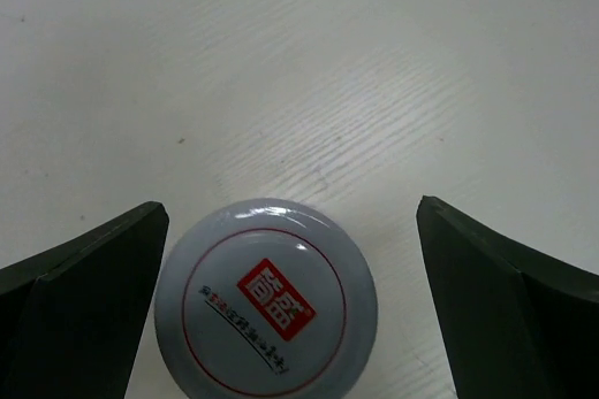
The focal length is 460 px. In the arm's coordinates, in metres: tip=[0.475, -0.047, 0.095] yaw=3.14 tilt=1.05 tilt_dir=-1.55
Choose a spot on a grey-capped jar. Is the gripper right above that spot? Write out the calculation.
Grey-capped jar: at (266, 313)
Where the gripper would land: (290, 209)
Offset right in the picture ≈ -0.005 m
Offset up in the picture ≈ -0.029 m
Picture right, in the arm's axes = (cos(yaw), sin(yaw)) = (cos(3.14), sin(3.14)) = (-1.000, 0.002)
Picture up, in the arm's axes = (-sin(yaw), cos(yaw)) = (-0.002, -1.000)
Move = offset right × picture right + offset up × picture up = -0.005 × (-1.000, 0.002) + (-0.029) × (-0.002, -1.000) = (0.005, 0.029) m
New position = tip + move = (0.475, -0.047) + (0.005, 0.029) = (0.480, -0.018) m
Distance to move = √(0.005² + 0.029²) = 0.029 m
Lined up (within 0.02 m)? 0.029 ≥ 0.02, so no
